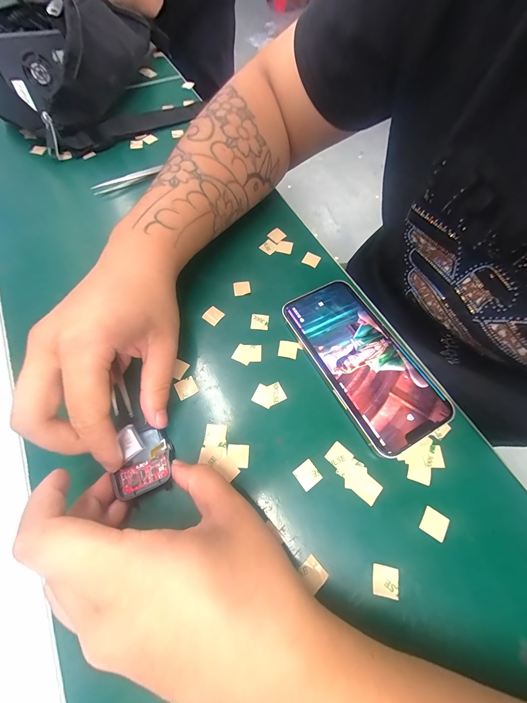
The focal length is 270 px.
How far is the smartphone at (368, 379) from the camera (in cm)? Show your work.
Edges: (313, 290), (421, 439)
Physical size parallel to the image plane: about 15.1 cm
Size in the image = sqrt((421 - 313)^2 + (439 - 290)^2) = 184 px
Distance from the camera = focal length * physical size / size in the image = 270 * 15.1 / 184 = 22.2 cm
